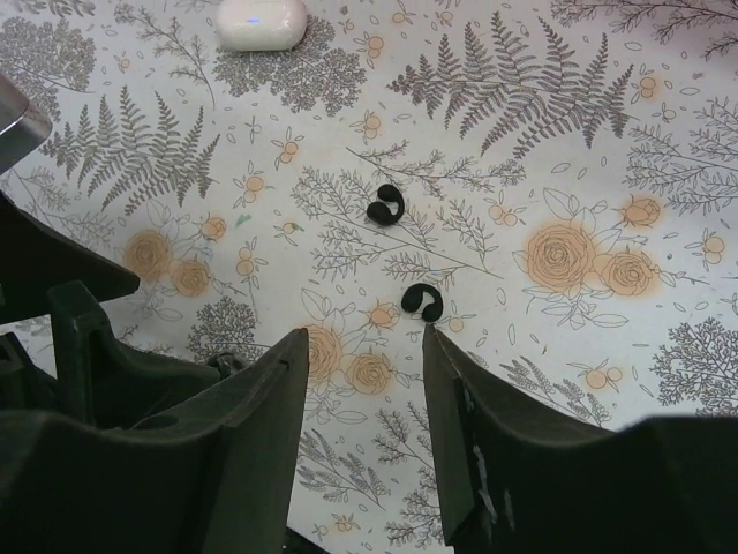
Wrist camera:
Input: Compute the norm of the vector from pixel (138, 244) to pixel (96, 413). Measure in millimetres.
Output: 188 millimeters.
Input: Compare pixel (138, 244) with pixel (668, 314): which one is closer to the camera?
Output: Pixel (668, 314).
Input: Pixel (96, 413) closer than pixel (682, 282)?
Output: Yep.
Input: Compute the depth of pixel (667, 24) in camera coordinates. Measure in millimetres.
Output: 286 millimeters.
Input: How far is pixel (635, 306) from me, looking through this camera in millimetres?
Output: 273 millimeters.
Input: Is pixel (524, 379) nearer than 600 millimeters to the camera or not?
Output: Yep.
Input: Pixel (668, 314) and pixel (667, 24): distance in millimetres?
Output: 185 millimeters.
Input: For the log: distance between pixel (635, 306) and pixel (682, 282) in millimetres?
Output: 30 millimeters.
